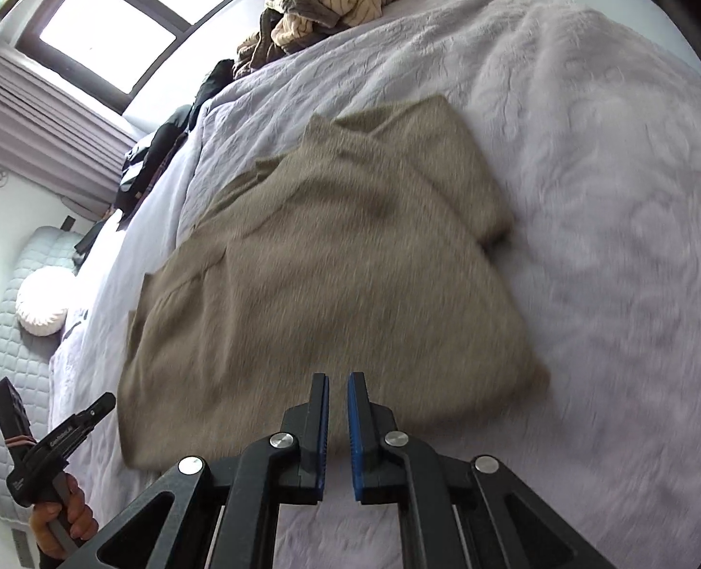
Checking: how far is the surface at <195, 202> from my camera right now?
389 mm
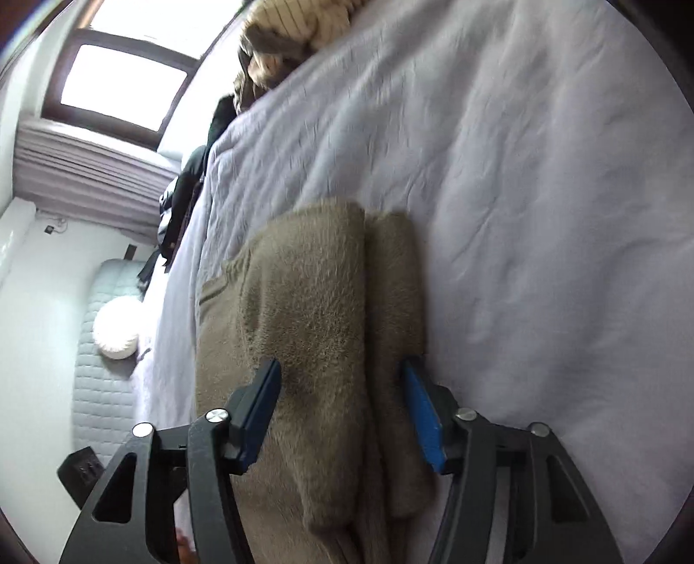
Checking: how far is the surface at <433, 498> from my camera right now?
89 mm
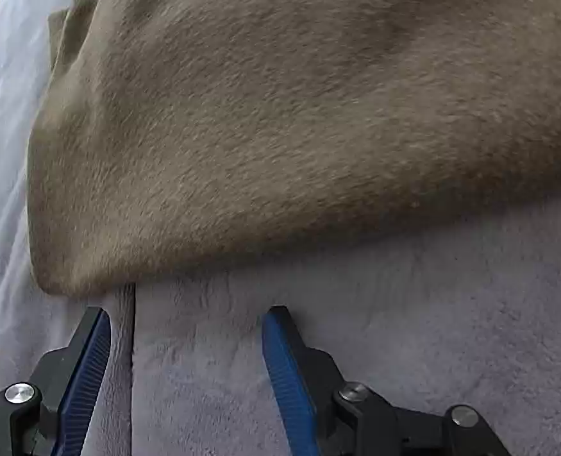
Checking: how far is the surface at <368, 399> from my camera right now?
76 mm
